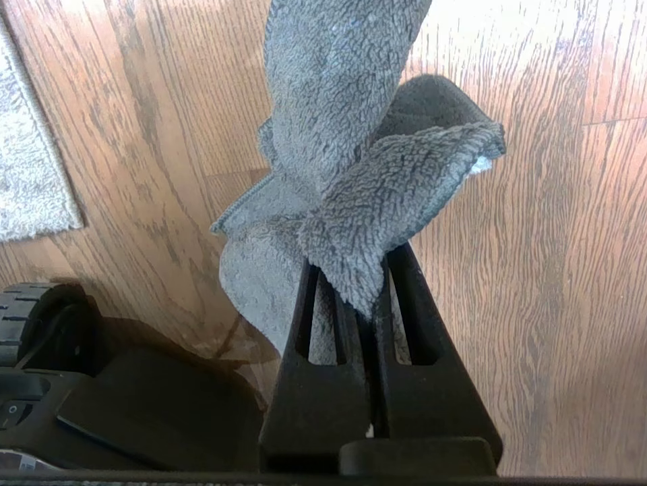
which farther the surface at (x=595, y=401) or the surface at (x=205, y=183): surface at (x=595, y=401)
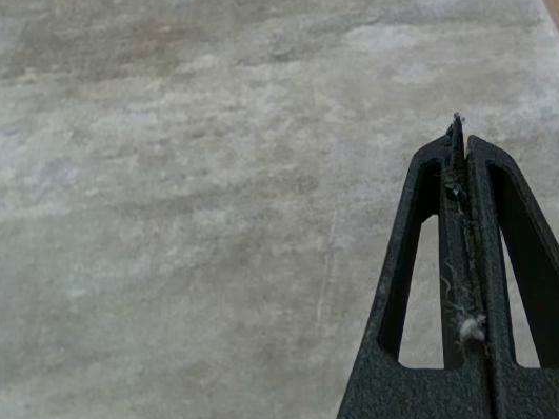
which farther the surface at (x=124, y=148) or the surface at (x=68, y=321): surface at (x=124, y=148)
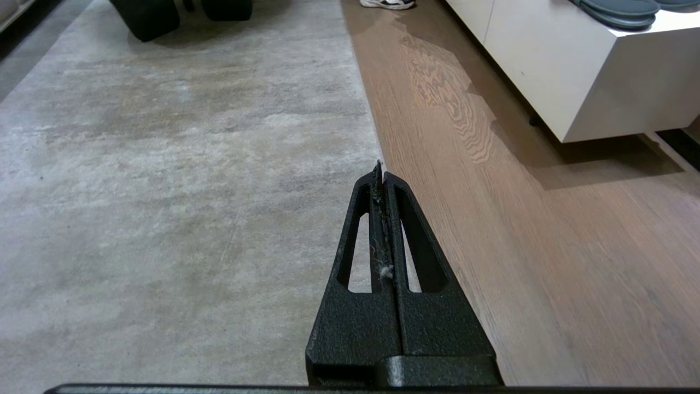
which farther the surface at (x=131, y=80) or the surface at (x=322, y=135): surface at (x=131, y=80)
